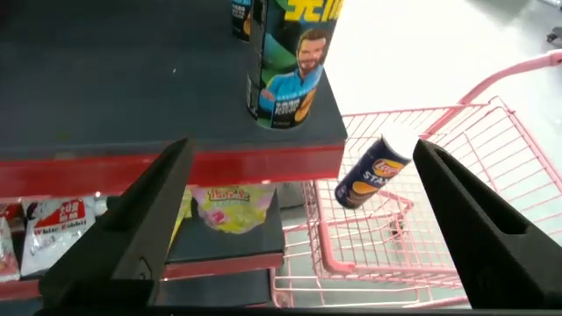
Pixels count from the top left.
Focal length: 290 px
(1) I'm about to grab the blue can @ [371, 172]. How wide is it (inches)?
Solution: 2.4 in
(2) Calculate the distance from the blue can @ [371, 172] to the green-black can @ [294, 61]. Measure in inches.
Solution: 13.6 in
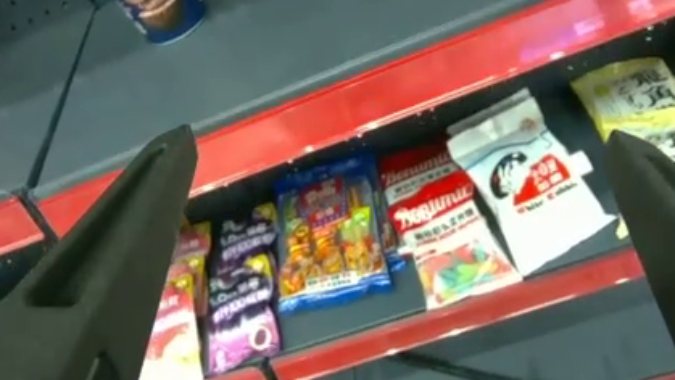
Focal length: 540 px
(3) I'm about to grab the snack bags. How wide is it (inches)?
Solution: 6.3 in
